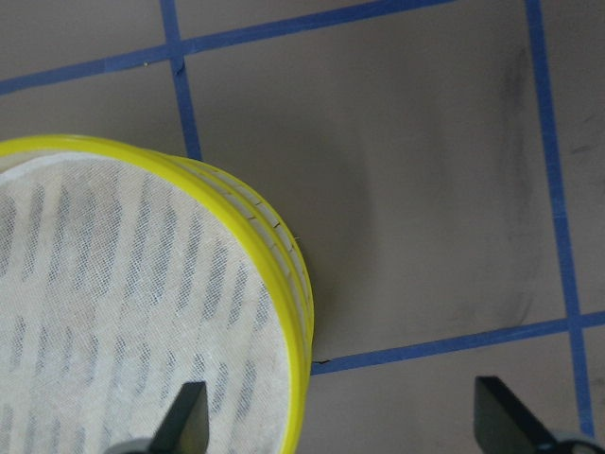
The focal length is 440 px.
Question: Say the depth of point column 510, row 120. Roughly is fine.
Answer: It's about 0.30 metres away.

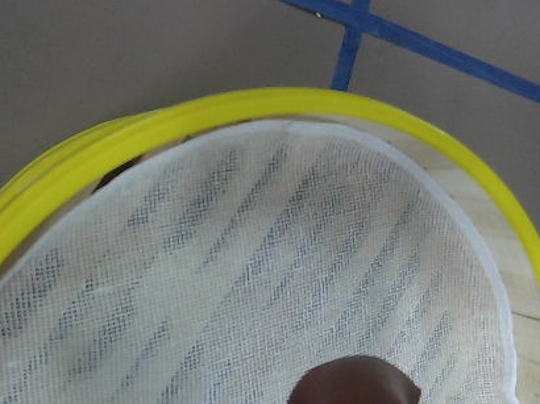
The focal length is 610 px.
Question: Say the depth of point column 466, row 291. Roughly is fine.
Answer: It's about 0.24 metres away.

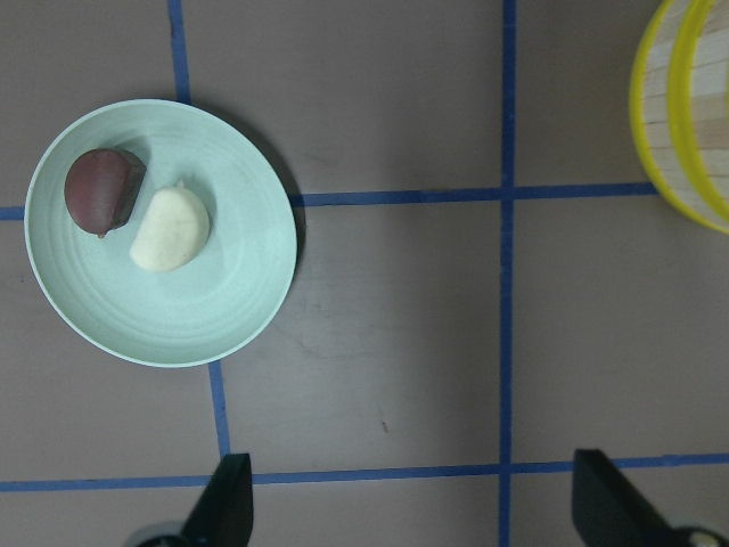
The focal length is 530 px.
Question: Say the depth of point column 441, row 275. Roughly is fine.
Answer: It's about 0.42 metres away.

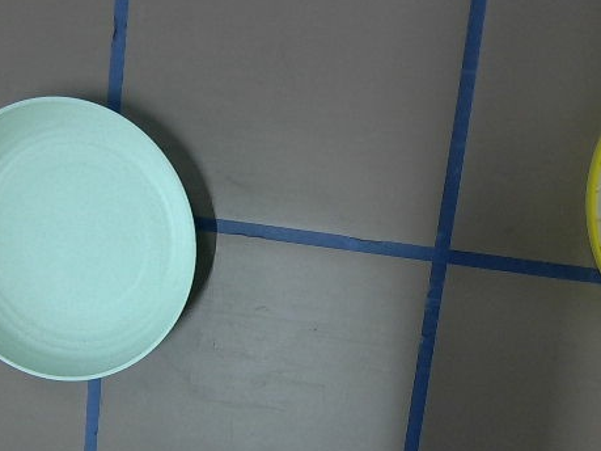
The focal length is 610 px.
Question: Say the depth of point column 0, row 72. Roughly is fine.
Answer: It's about 0.46 metres away.

